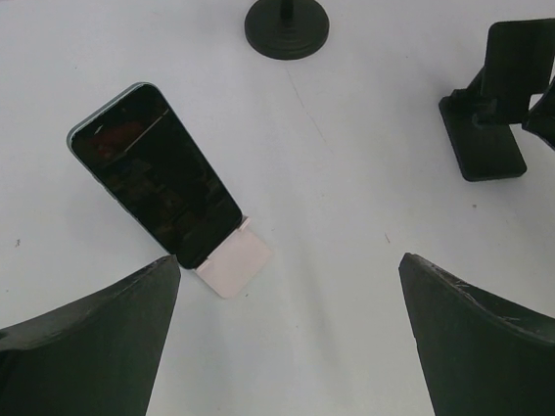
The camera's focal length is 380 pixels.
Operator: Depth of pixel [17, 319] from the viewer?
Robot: It's about 36.7cm away.
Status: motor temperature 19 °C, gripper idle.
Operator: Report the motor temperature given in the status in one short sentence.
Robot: The motor temperature is 19 °C.
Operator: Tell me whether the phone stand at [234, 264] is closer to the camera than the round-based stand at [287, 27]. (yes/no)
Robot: Yes
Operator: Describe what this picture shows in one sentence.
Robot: Two dark gripper fingers reach in over a pale tabletop that holds a black phone-like device beside a small pale pinkish block, a round black base and a black object with a rectangular base.
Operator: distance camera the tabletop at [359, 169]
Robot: 42.4cm from the camera.
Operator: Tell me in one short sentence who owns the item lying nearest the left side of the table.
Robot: I can't tell who owns it from the photo.
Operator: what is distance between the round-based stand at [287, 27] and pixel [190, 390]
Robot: Estimated: 43.2cm.
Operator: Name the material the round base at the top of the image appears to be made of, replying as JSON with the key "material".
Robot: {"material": "plastic"}
